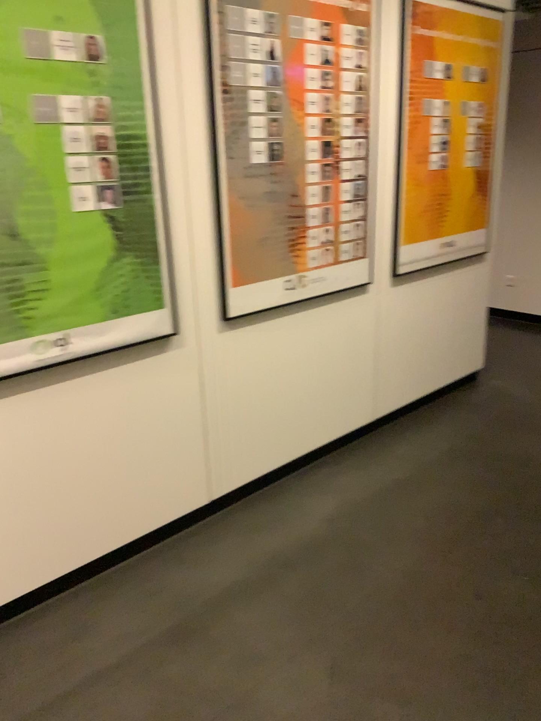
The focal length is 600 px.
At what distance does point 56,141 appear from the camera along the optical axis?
1.75m

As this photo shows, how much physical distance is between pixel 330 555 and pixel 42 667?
105cm

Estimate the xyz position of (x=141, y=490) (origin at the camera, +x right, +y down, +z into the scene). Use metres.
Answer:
(-0.49, 0.52, 2.28)

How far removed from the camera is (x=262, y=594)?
6.88 ft

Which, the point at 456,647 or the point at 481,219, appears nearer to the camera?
the point at 456,647

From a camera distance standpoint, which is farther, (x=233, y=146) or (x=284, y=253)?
(x=284, y=253)

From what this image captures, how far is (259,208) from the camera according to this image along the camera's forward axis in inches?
93.0

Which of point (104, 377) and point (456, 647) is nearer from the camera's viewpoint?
point (456, 647)

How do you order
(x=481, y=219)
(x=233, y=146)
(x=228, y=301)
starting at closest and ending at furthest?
(x=233, y=146) < (x=228, y=301) < (x=481, y=219)

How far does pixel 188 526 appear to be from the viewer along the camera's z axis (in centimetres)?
246

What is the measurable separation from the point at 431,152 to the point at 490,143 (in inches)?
24.0

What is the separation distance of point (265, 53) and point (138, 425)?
1442 millimetres

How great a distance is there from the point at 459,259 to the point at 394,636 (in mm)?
2288

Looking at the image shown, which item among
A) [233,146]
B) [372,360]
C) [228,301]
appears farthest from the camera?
[372,360]

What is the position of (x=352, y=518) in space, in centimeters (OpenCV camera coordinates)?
(35, 69, 252)

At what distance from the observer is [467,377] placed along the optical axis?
3.95m

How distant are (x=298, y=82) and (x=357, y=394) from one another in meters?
1.53

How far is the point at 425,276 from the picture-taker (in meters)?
3.32

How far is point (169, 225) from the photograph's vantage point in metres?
2.11

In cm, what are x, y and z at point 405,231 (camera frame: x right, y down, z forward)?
(70, -62, 308)

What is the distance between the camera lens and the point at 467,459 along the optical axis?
2959 mm

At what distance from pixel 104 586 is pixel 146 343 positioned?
34.6 inches

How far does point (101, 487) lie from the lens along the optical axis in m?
2.15
